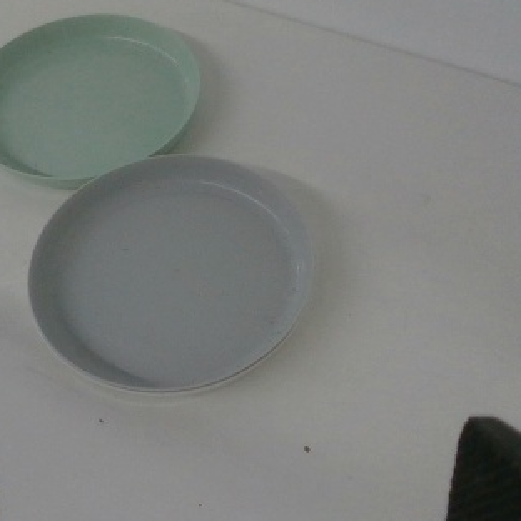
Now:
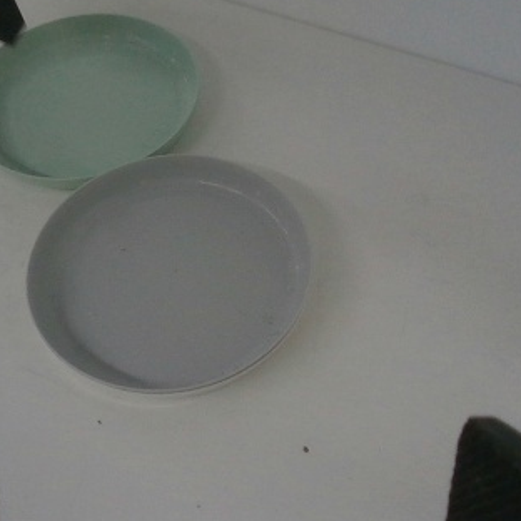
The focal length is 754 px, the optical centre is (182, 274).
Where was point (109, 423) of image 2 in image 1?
[110, 422]
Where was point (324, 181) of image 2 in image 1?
[326, 181]
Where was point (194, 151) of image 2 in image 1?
[196, 151]
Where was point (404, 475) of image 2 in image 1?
[405, 475]
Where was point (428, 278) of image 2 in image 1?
[429, 278]
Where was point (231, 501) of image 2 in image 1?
[232, 501]
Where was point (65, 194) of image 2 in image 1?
[67, 194]
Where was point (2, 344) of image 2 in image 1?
[3, 343]
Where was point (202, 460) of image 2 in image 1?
[203, 459]
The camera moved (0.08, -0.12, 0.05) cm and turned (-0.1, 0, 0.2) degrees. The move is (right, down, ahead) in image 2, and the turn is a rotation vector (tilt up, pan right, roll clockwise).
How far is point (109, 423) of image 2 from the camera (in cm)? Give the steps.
Same point in image 1: (110, 422)
Lens distortion: small
With the camera's turn undone = (110, 422) rotated by (0.1, 0, -0.2) degrees = (111, 421)
Disparity in x = 111 - 109 = 2 px, too small to triangulate
Estimated depth ≈ 45.2 cm
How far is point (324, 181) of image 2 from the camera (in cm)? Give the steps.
Same point in image 1: (326, 181)
Lens distortion: small
With the camera's turn undone = (326, 181) rotated by (0.1, 0, -0.2) degrees = (326, 179)
Disparity in x = 326 - 324 = 2 px, too small to triangulate
Estimated depth ≈ 54.0 cm
